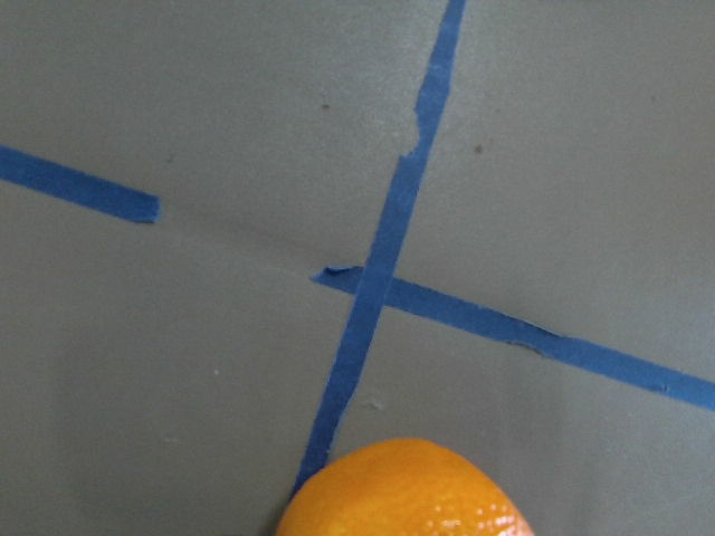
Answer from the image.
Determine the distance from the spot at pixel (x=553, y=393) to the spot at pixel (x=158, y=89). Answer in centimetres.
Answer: 16.4
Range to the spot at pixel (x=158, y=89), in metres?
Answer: 0.162
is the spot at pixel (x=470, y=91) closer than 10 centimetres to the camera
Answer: No
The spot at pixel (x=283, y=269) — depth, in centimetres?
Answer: 16.4
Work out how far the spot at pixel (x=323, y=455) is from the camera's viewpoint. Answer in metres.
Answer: 0.162
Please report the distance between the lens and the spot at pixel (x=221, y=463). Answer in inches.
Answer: 6.2
